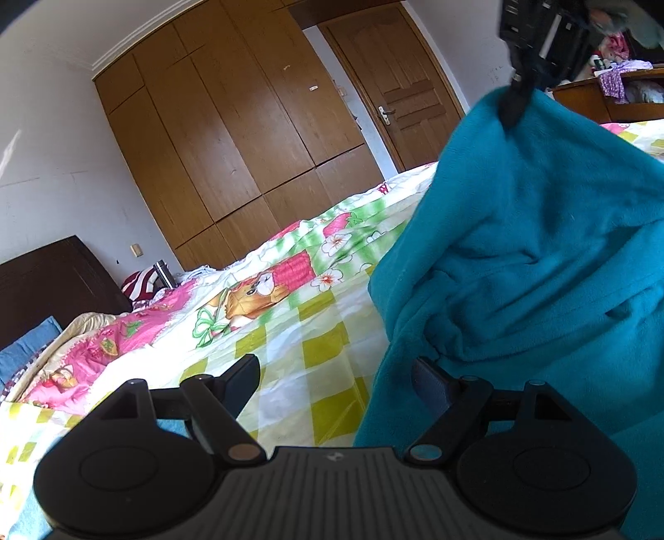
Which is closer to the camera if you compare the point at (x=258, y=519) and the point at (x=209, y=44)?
The point at (x=258, y=519), by the look of it.
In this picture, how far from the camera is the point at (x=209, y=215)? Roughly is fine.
Looks like 208 cm.
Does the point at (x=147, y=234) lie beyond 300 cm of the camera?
no
